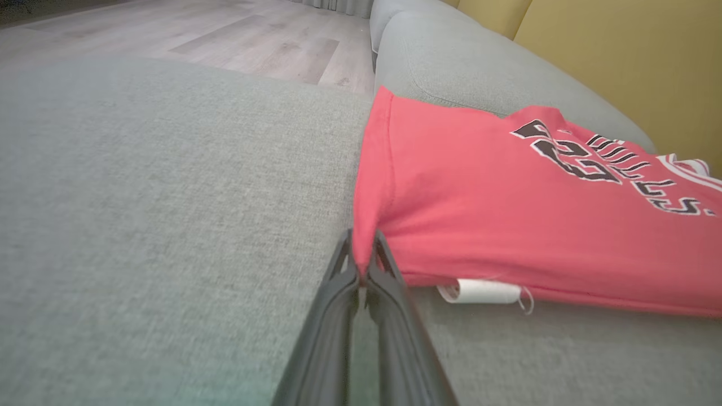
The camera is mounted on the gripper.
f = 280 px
Operator: How far does the camera sit from pixel (326, 210)? Tell me briefly.
Robot: Looks like 142 mm.
Operator: I'd like the distance from the camera to pixel (502, 21). Tell me briefly.
Robot: It's about 1366 mm away.
Operator: Of pixel (103, 29) and pixel (494, 385), is the latter farther from the camera? True or false?
Robot: False
Operator: Tell me how far into the scene pixel (497, 322) sits, measured from the camera. Tell me briefly.
Robot: I'd say 114 mm.
Operator: what's the real distance pixel (494, 385) to pixel (525, 348)
Tell me briefly.
Robot: Approximately 22 mm.
